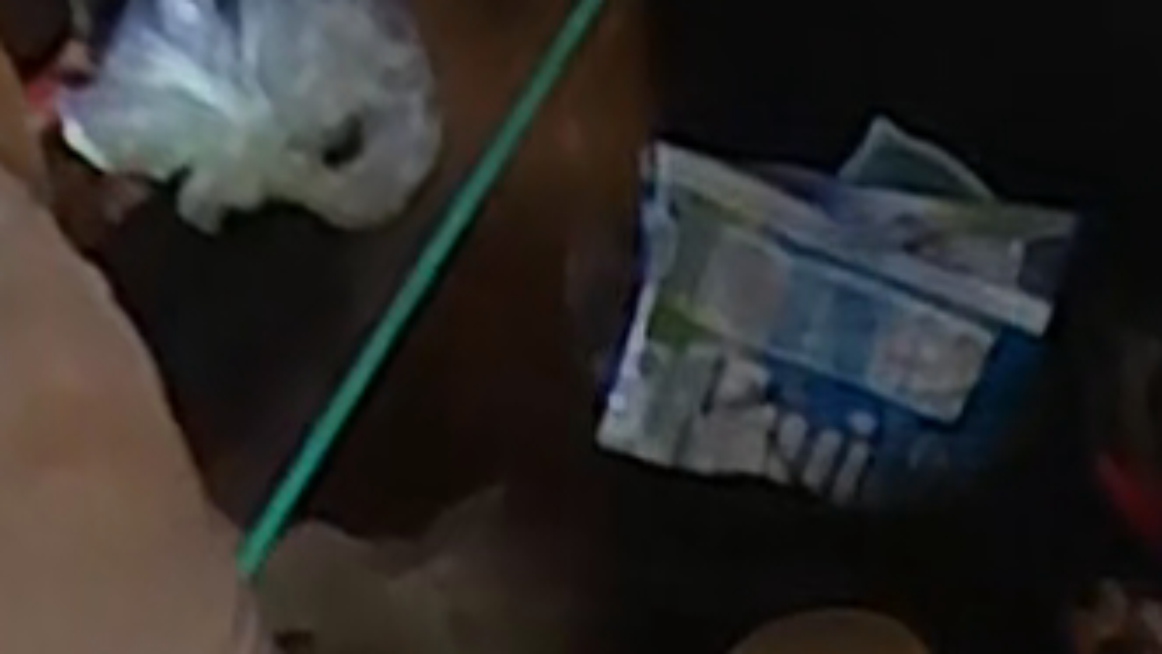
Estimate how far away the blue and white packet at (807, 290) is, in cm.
74.3
